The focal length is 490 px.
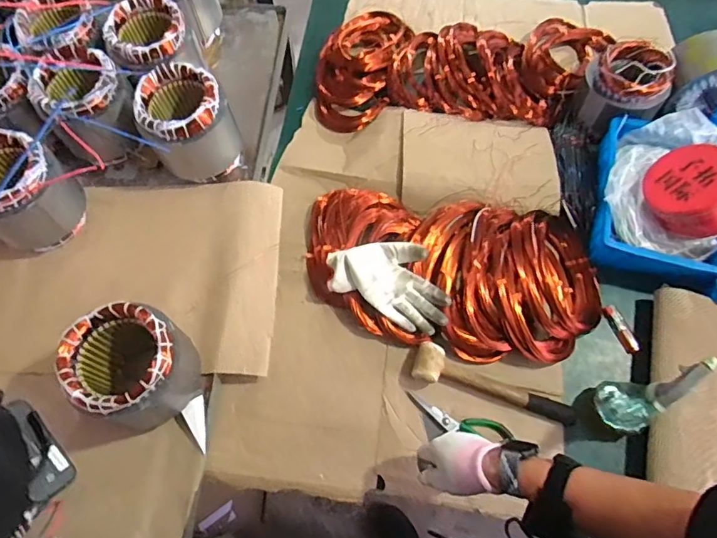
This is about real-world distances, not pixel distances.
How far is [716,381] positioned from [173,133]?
950 mm

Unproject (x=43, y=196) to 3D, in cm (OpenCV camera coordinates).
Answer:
(-50.8, -11.7, 77.8)

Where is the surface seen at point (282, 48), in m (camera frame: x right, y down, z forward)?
(-0.175, -0.502, 1.113)

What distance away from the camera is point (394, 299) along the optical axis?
2.717 ft

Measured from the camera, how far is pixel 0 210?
745 millimetres

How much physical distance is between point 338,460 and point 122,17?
35.11 inches

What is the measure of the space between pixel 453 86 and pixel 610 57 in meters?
0.32

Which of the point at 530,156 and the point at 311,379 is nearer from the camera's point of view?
the point at 311,379

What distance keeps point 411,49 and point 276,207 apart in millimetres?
500

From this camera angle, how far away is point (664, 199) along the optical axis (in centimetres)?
85.8

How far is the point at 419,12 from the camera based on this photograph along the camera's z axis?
1212 millimetres

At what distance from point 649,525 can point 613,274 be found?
532 millimetres

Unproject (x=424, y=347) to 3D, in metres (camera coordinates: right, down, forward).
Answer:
(0.107, 0.128, 0.807)

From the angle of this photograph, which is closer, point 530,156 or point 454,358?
point 454,358

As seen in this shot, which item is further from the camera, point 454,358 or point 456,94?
point 456,94

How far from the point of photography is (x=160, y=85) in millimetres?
857

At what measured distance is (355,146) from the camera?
100.7 cm

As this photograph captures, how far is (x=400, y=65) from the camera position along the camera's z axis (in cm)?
108.0

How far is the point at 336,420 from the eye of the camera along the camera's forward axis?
801 millimetres

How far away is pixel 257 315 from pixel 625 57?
89.4 cm

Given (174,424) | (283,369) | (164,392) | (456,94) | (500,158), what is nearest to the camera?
(164,392)

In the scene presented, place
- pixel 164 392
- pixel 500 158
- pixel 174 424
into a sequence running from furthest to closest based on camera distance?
pixel 500 158 > pixel 174 424 > pixel 164 392

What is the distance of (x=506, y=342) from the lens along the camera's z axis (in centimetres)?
81.8
